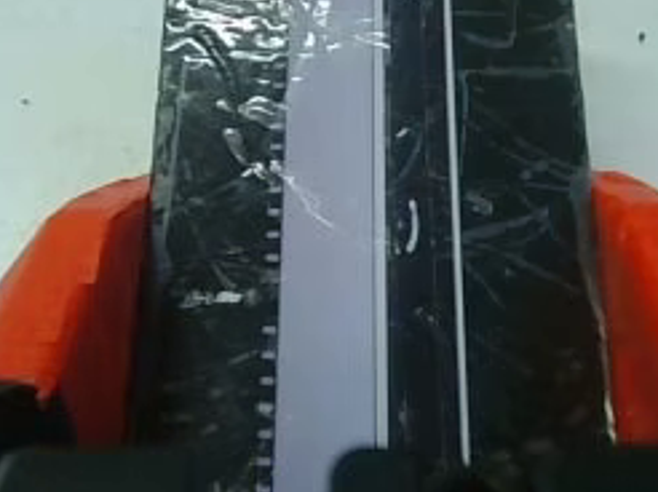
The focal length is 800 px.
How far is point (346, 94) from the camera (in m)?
0.118
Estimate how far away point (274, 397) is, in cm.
10.3
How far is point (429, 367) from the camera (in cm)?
10.4
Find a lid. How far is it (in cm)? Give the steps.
Location: (365, 137)
Edge pixels: (153, 189), (589, 174)
Size in pixels = √((589 − 153)² + (189 − 174)²) = 436 px
Actual size ≈ 6.2 cm
Depth = focal length × actual size ÷ size in pixels = 800 × 6.2 ÷ 436 = 11.4 cm
